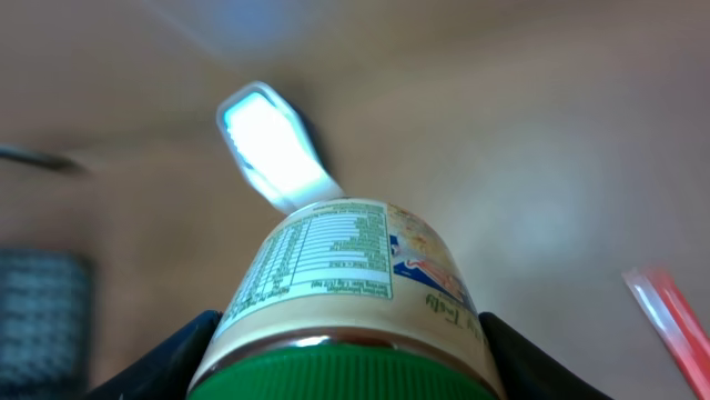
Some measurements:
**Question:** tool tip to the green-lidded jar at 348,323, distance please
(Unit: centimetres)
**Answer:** 3.2

